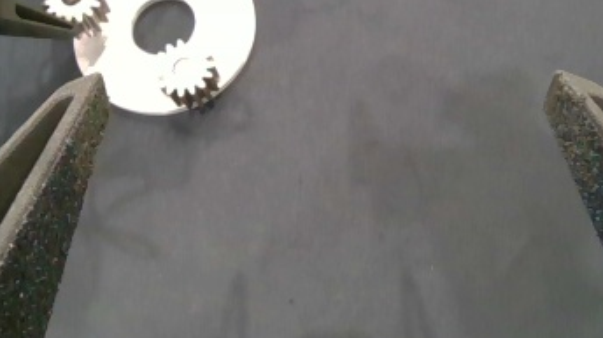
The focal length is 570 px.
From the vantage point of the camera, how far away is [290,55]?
1.339 ft

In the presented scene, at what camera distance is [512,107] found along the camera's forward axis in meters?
0.390

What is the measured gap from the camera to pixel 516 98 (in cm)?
39.1

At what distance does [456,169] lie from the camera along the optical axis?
1.254ft

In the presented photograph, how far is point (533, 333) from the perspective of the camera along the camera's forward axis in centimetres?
35.7

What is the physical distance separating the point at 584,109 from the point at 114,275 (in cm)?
33.1

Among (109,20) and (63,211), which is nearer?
(63,211)

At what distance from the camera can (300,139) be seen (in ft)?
1.288

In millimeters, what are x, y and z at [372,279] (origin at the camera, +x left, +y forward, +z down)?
(-44, 368, 69)

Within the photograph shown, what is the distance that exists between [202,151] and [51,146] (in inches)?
11.84

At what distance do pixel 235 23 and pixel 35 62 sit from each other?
6.19 inches

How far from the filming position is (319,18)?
1.357ft

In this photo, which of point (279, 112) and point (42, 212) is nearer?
point (42, 212)

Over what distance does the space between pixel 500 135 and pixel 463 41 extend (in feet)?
0.239

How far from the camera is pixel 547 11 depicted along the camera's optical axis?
1.327 feet

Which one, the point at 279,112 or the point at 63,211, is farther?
the point at 279,112

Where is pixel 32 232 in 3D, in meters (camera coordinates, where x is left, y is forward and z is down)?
(0.040, 0.084, 0.009)
